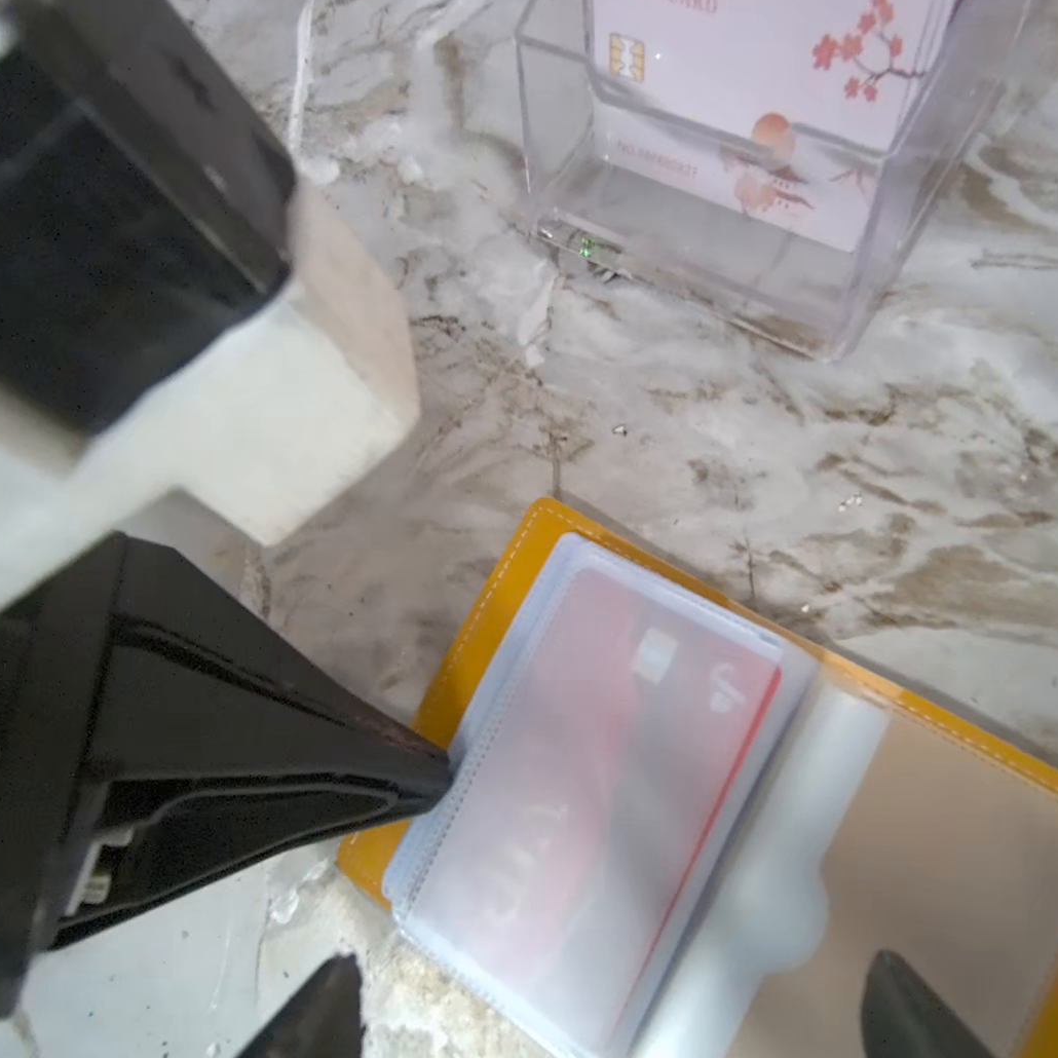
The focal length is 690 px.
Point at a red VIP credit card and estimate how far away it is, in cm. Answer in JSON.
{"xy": [603, 766], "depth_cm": 15.7}
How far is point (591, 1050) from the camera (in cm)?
14.4
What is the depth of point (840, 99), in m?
0.160
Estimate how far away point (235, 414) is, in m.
0.071
